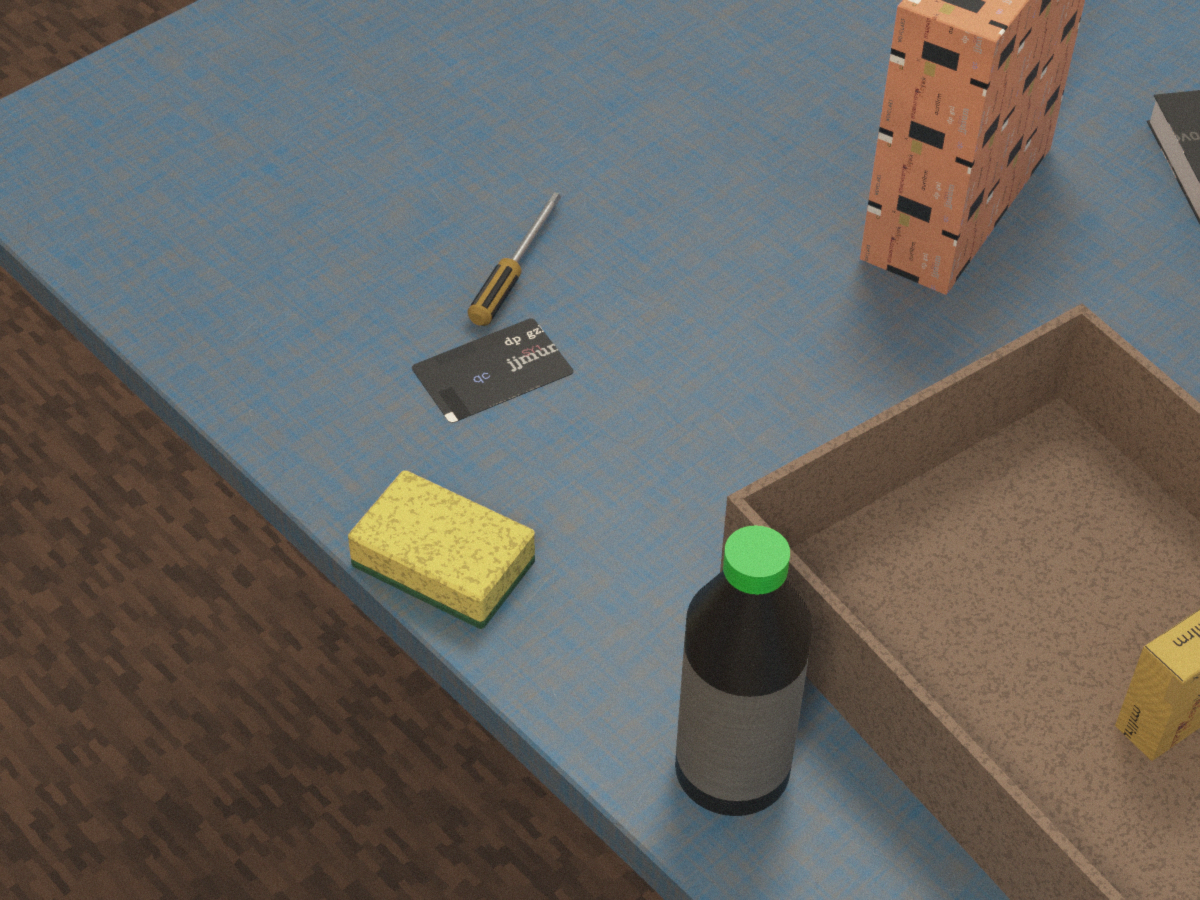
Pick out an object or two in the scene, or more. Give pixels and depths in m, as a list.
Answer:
- box (962, 127): 1.230 m
- card (491, 370): 1.279 m

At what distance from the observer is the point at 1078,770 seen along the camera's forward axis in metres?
1.094

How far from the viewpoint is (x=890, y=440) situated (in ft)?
3.855

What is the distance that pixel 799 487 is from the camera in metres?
1.148

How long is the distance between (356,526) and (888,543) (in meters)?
0.302

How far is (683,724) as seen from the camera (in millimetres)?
1048

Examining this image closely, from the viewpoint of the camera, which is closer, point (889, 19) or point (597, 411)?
point (597, 411)

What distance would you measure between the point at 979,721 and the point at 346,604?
1137 millimetres

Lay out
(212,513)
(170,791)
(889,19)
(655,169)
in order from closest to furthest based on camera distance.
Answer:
(655,169) → (889,19) → (170,791) → (212,513)

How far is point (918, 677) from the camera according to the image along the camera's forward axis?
3.712 feet

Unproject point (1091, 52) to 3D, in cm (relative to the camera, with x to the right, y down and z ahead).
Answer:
(35.1, -28.4, 149.1)

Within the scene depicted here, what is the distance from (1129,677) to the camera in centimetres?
113.3

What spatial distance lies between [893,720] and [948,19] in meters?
0.404

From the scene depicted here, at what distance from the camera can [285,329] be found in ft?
4.266

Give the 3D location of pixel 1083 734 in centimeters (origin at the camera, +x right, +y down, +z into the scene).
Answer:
(25.7, 15.1, 110.9)

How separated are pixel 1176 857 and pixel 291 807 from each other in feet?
3.643

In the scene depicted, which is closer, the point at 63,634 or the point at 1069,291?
the point at 1069,291

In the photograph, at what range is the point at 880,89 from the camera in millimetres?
1461
